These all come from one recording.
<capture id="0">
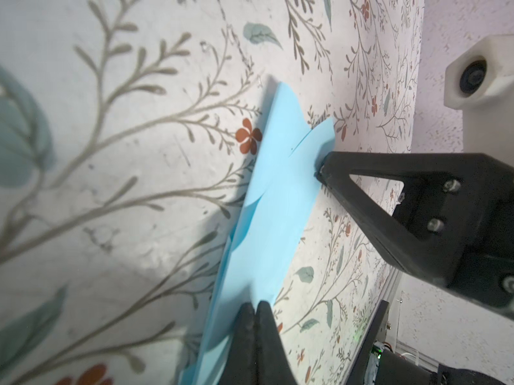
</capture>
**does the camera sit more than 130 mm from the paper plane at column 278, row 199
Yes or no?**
No.

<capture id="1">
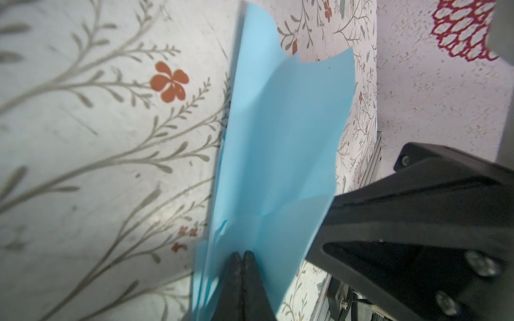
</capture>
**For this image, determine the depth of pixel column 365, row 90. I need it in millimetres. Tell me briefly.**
The camera is 305 mm from pixel column 365, row 90.

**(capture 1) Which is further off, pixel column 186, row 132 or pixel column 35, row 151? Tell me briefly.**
I'd go with pixel column 186, row 132.

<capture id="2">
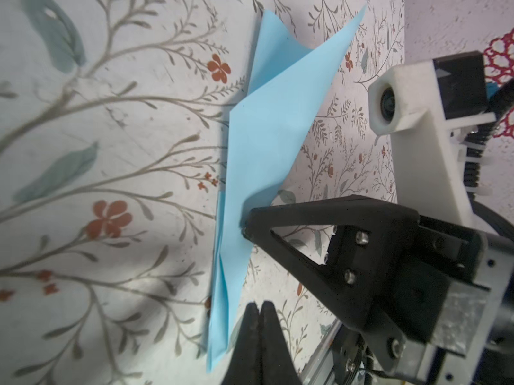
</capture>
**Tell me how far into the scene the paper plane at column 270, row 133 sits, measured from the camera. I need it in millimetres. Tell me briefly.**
The camera is 135 mm from the paper plane at column 270, row 133.

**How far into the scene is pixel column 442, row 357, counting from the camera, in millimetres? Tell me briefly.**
Approximately 85 mm.

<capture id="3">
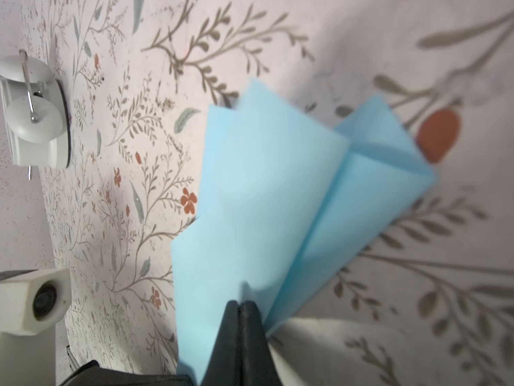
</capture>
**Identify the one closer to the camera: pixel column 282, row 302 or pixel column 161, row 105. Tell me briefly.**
Pixel column 282, row 302 is nearer the lens.

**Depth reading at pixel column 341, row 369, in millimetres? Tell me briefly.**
Estimated at 76 mm.

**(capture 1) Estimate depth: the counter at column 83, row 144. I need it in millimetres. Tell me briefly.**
Looks like 51 mm.

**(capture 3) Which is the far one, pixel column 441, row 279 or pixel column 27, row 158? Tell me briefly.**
Pixel column 27, row 158 is the farther one.

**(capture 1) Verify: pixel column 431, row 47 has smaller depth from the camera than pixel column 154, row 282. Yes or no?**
No.

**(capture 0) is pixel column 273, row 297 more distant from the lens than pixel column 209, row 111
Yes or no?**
Yes.

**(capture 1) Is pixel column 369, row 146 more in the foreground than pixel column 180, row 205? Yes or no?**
No.

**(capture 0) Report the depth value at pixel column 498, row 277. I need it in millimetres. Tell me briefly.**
Around 89 mm.

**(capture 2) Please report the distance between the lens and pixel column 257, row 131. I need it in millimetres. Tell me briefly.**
That's 131 mm.

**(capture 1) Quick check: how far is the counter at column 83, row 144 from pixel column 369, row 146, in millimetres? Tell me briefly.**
About 445 mm apart.

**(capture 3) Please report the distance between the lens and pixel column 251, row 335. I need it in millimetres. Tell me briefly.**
Somewhere near 74 mm.

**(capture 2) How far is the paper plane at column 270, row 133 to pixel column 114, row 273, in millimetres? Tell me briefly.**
104 mm or so.

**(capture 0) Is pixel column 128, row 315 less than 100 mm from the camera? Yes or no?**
Yes.

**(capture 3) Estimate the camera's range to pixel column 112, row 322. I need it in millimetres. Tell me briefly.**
About 253 mm from the camera.

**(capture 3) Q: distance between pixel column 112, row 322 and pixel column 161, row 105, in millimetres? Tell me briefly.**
Close to 247 mm.

